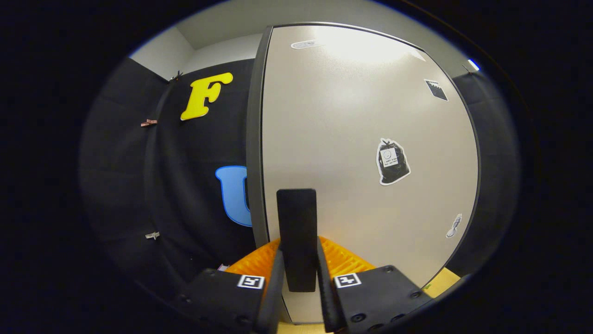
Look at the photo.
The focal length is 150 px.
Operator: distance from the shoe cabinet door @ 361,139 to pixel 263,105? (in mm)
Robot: 110 mm
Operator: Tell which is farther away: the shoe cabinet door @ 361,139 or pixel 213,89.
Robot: Pixel 213,89
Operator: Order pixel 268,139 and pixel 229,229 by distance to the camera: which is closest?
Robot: Pixel 268,139
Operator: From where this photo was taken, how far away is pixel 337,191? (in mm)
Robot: 146 mm
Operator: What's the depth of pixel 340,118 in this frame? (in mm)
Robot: 145 mm
